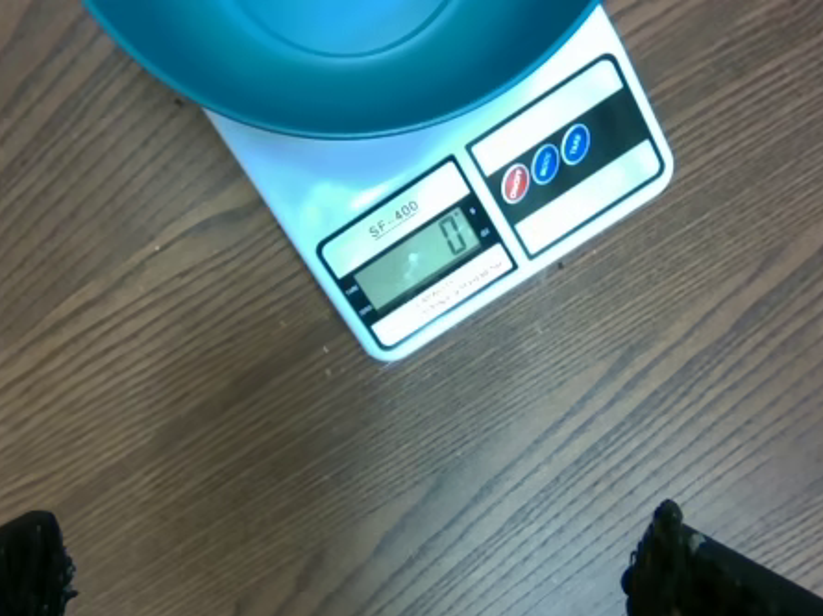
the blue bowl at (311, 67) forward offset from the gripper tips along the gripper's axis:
18.4 centimeters
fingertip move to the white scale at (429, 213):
right: 2.9 centimeters, up: 0.8 centimeters and forward: 17.4 centimeters
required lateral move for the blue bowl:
left
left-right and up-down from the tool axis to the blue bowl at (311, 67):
left: 1.8 centimeters and up: 6.3 centimeters
